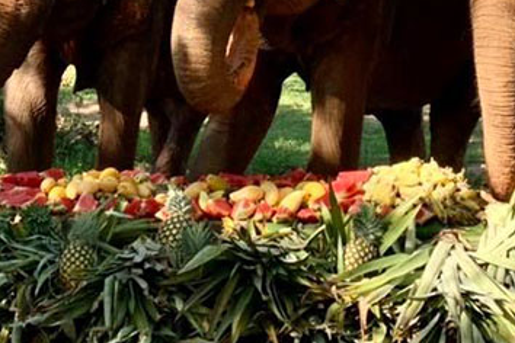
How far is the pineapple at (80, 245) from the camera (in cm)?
355.1
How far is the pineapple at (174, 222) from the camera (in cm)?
364.0
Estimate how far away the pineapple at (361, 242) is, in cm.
351.8
